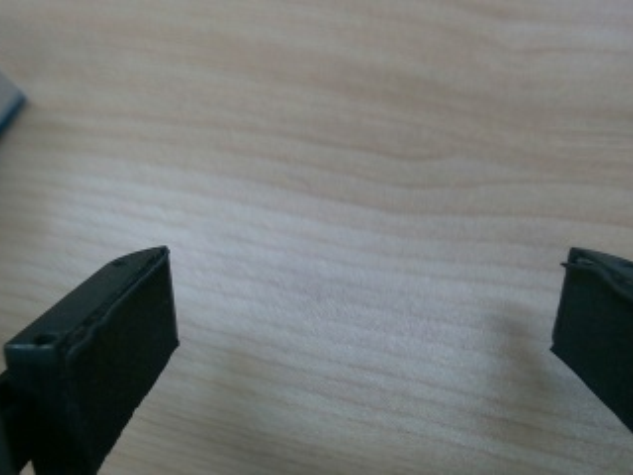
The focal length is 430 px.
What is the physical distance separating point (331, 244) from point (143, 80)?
0.311 feet

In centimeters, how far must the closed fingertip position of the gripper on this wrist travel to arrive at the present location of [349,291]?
1.1

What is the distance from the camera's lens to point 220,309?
4.72 inches

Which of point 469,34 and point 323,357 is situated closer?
point 323,357

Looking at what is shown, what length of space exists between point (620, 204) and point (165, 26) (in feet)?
0.551

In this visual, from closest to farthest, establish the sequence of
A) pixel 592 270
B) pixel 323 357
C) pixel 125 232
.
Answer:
pixel 592 270 → pixel 323 357 → pixel 125 232

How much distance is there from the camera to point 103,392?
0.213ft

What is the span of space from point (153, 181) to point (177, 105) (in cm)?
3.0

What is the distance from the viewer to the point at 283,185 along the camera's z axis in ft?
0.437

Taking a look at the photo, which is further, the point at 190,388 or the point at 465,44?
the point at 465,44

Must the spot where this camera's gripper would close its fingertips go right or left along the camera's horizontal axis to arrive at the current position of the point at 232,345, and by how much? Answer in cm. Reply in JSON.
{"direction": "left", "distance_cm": 3.4}

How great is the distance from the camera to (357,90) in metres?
0.144

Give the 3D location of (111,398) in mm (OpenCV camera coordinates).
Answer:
(-32, 25, 67)

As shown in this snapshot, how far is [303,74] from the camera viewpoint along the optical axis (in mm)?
149

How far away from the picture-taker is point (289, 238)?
0.126 metres

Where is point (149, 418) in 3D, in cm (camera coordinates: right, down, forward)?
(-4.3, 4.6, 11.1)

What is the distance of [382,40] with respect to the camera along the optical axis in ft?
0.497

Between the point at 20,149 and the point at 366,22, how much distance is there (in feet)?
0.426

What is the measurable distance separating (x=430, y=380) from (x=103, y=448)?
7.4cm

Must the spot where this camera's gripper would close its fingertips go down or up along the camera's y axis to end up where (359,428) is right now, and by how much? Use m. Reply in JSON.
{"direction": "down", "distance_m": 0.040}

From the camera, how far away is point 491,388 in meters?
0.105

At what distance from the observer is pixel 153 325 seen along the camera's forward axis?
8.0 centimetres

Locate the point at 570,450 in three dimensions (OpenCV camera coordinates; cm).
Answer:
(5.9, 5.0, 9.8)

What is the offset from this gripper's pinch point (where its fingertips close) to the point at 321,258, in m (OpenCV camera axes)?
(-0.010, 0.000, 0.010)

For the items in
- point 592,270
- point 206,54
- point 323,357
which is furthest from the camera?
point 206,54

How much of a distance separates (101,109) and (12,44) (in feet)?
0.186

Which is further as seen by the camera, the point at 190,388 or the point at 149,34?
the point at 149,34
